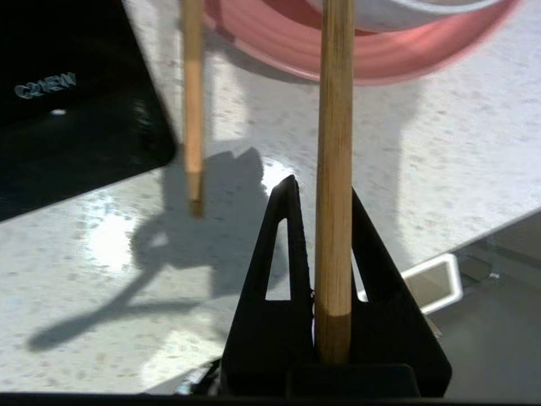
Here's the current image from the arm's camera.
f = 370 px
What is the distance between the camera and the pink plate seen at column 364, row 62?
16.4 cm

How far is it from the pink plate seen at column 364, row 62 over to the surface at column 401, row 174?
6.2 cm

How far is it from the surface at column 196, row 40 over to the black hob seen at column 26, row 113?
7.5 cm

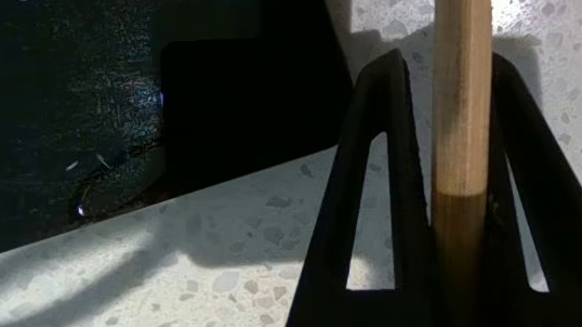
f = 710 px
What is the distance between the camera and the surface at column 512, row 47?
13.0 cm

How far is it from the surface at column 90, row 224 over to the surface at column 101, row 301?
1.7 cm

How far is it from the surface at column 127, row 289 over to the surface at column 92, row 2?
5.9 cm

